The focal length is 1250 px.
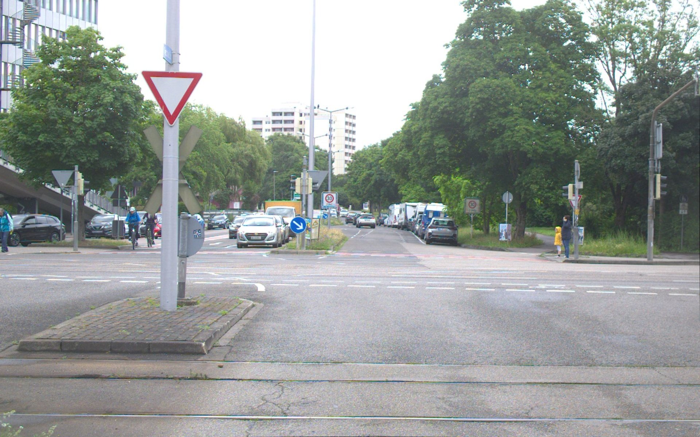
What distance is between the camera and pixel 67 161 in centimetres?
5184

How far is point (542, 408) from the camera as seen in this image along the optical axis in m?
10.1

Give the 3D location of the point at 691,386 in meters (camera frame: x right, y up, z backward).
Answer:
(3.24, -1.61, -11.77)

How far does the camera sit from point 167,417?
9.38m

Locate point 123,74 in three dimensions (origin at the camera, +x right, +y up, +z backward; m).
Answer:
(-9.15, 5.66, -51.06)

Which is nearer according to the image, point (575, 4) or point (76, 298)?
point (76, 298)

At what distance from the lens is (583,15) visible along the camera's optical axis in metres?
66.0

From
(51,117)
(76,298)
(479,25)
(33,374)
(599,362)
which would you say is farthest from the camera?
(479,25)

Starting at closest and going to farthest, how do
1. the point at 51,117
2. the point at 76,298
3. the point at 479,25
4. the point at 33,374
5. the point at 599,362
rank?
the point at 33,374 < the point at 599,362 < the point at 76,298 < the point at 51,117 < the point at 479,25

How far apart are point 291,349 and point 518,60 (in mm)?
56108

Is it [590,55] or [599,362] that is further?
[590,55]

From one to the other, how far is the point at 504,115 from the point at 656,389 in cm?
5344

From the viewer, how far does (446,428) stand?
30.5 ft

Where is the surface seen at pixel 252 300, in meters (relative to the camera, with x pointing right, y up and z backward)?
(-1.46, -1.32, -19.19)

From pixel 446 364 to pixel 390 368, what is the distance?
26.5 inches

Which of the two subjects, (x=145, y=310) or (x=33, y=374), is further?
(x=145, y=310)

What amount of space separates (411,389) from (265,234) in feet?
142

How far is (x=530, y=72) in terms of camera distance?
244 feet

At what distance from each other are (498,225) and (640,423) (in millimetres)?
70148

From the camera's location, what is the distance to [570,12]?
66096 millimetres

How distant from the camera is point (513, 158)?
230 ft

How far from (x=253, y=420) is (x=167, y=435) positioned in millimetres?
909

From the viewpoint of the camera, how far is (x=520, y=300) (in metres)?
19.8
